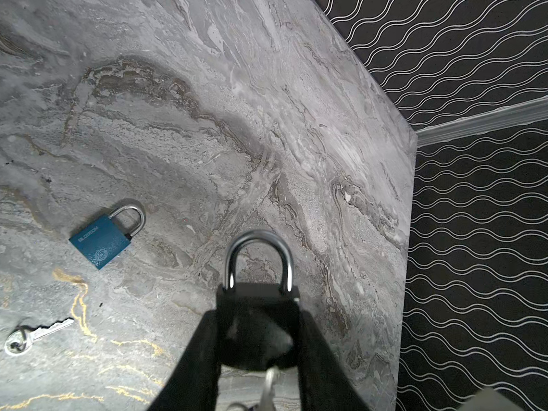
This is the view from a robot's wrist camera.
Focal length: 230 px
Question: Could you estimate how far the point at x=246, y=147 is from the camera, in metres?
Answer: about 0.331 m

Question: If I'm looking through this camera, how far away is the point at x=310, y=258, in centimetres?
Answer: about 40.8 cm

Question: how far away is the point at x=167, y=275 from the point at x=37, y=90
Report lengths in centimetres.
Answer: about 20.6 cm

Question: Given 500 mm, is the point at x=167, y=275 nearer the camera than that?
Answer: yes

